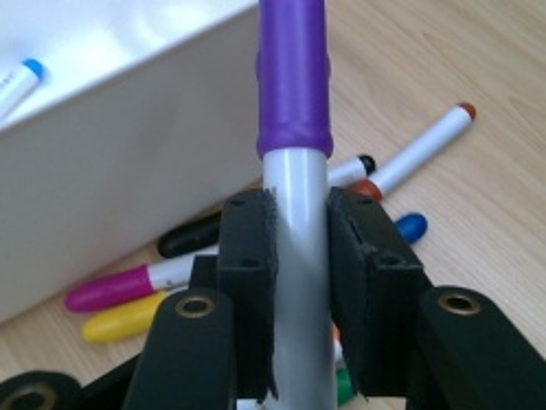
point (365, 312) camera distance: 3.1 inches.
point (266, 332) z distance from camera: 3.1 inches.
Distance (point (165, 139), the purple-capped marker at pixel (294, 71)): 3.3 inches.
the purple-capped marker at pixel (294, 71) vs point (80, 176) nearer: The purple-capped marker at pixel (294, 71).
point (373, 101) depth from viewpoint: 12.4 inches.
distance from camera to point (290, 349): 3.7 inches.
